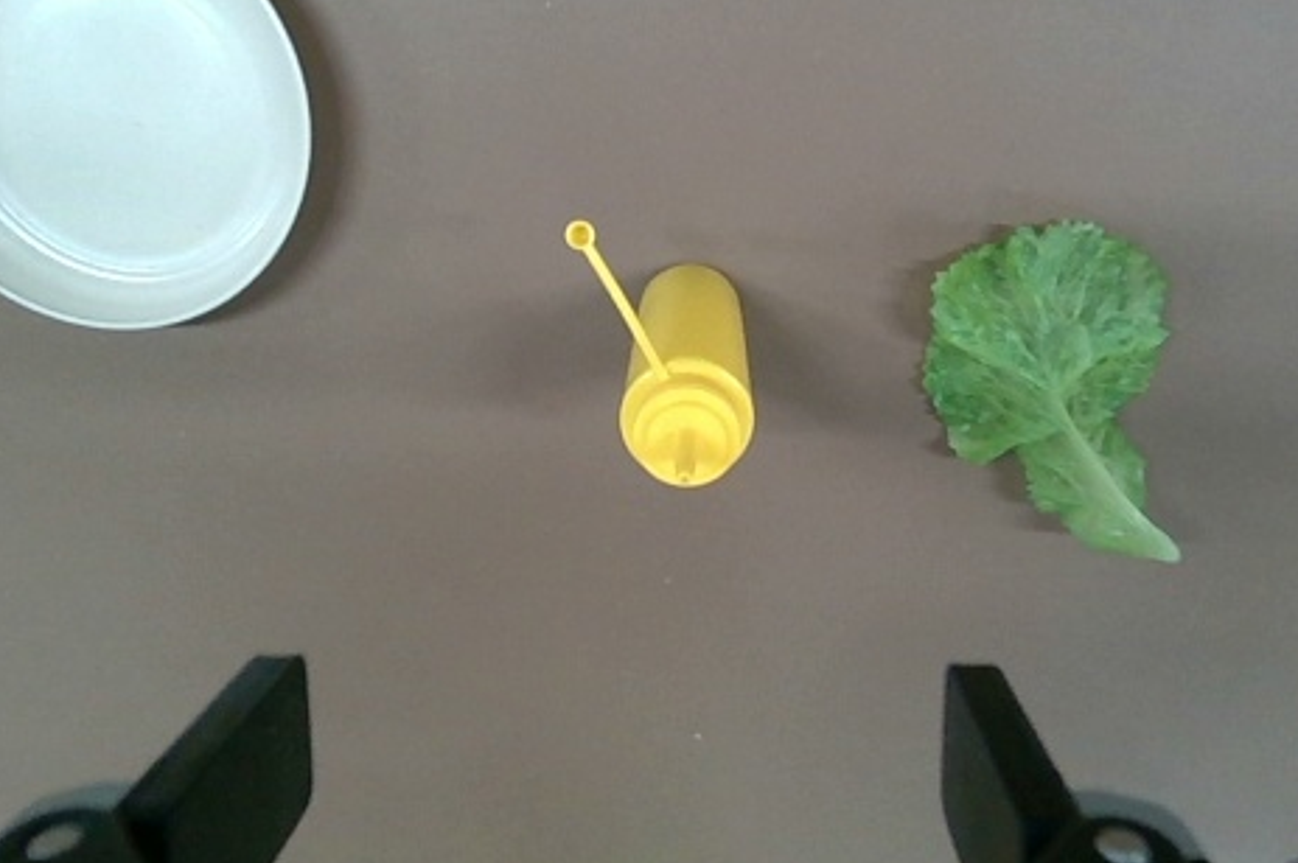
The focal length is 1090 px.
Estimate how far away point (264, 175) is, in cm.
49.6
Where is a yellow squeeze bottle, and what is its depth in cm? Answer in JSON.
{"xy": [685, 388], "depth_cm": 37.6}
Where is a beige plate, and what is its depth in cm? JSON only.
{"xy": [88, 99], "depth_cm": 49.3}
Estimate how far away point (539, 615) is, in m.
0.570
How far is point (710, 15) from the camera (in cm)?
48.2
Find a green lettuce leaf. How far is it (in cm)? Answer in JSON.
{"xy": [1052, 360], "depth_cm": 50.0}
